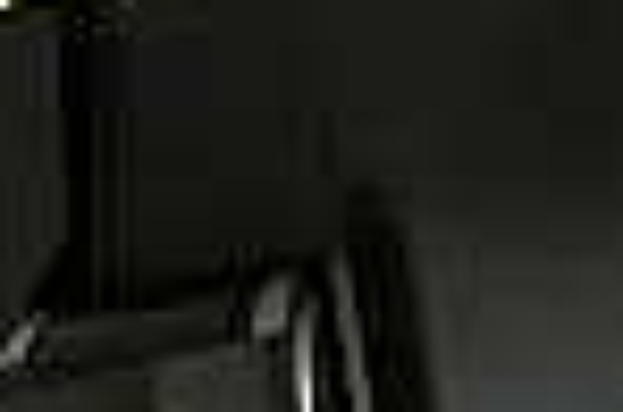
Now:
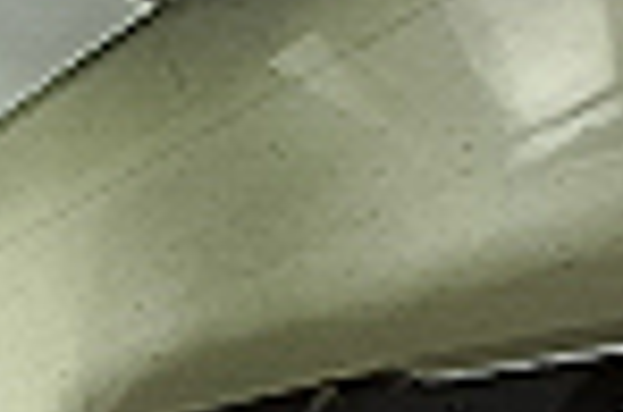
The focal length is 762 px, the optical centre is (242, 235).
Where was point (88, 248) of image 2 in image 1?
out of view
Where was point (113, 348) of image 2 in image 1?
hidden
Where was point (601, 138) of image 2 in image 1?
out of view
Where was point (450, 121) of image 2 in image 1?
out of view
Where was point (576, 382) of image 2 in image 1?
out of view
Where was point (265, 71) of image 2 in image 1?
out of view
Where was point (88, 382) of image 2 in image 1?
hidden
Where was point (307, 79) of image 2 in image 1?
out of view
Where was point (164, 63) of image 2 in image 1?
out of view
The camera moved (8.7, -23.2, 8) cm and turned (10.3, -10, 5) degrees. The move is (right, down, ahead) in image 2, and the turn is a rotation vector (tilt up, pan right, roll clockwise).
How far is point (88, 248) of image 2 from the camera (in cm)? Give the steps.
Match in image 1: out of view, so can't triangulate
Estimated depth ≈ 90.2 cm
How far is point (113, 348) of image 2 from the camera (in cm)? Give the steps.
Match in image 1: hidden, so can't triangulate
Estimated depth ≈ 85.9 cm
